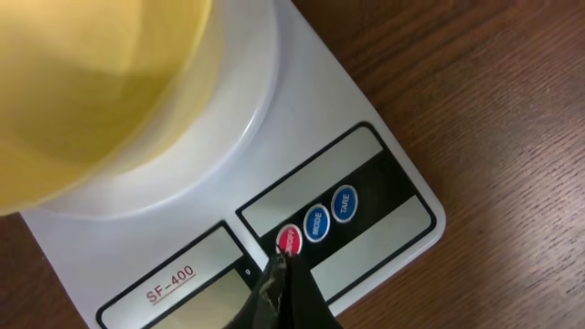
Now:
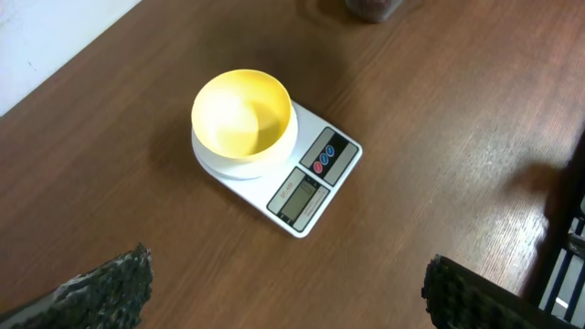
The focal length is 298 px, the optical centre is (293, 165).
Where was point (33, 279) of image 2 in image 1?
out of view
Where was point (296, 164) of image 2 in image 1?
[226, 217]
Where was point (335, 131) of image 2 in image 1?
[384, 144]
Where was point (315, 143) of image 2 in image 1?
[309, 167]
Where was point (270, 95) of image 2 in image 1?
out of view
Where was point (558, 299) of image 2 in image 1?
out of view
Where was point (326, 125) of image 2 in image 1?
[365, 119]
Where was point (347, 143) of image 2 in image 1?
[410, 195]
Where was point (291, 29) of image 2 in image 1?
out of view
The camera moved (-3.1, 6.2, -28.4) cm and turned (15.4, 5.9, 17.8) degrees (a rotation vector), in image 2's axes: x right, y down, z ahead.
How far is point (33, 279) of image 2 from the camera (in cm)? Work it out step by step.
Same point in image 1: out of view, so can't triangulate
Depth ≈ 36.9 cm
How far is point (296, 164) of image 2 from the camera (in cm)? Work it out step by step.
Same point in image 1: (226, 217)
Lens distortion: small
Without the rotation = (226, 217) rotated by (-15.4, -5.9, -17.8) degrees = (220, 334)
Shift in y = 334 - 164 = 170 px
Pixels from centre = 334 - 165 = 169 px
Depth = (focal length * move down - pixels from centre * move ahead) / shift = (298 * 6.2 - 169 * (-28.4)) / 170 = (1847.6 - (-4799.6)) / 170 = 6647.2 / 170 = 39.1 cm
